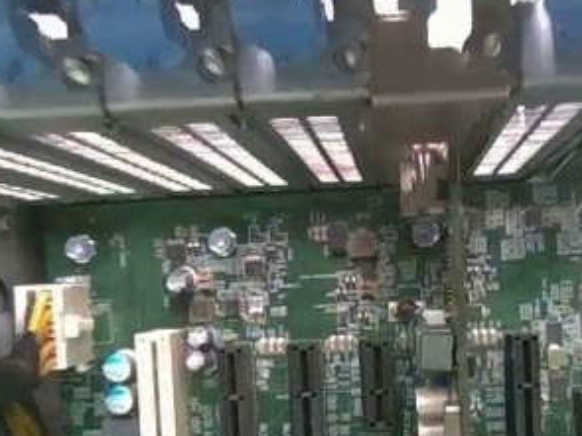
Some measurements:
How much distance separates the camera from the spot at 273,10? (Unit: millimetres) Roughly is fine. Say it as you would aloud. One hundred six millimetres
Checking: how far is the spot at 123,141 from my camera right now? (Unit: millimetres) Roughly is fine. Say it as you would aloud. One hundred forty-five millimetres
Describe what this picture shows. It shows a close view of a green circuit board with expansion slots, a cable plugged in at the left, and a metal frame with blue parts along the top.
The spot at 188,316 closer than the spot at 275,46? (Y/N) N
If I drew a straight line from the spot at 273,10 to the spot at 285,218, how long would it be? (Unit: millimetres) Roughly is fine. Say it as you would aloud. One hundred twenty-three millimetres
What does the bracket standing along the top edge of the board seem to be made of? It seems to be made of metal.
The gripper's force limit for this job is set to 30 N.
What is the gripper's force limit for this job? The gripper's force limit is 30 N.
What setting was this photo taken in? Inside an open computer case
